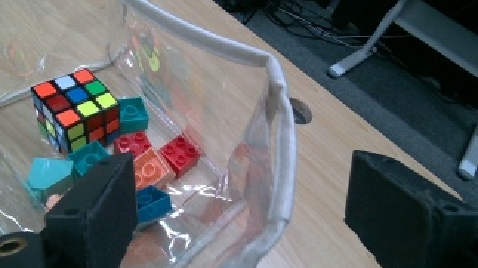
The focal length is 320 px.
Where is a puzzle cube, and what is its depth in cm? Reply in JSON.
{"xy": [76, 105], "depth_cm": 28.1}
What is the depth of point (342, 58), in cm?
182.5
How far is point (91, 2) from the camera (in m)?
0.466
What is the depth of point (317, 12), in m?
2.066
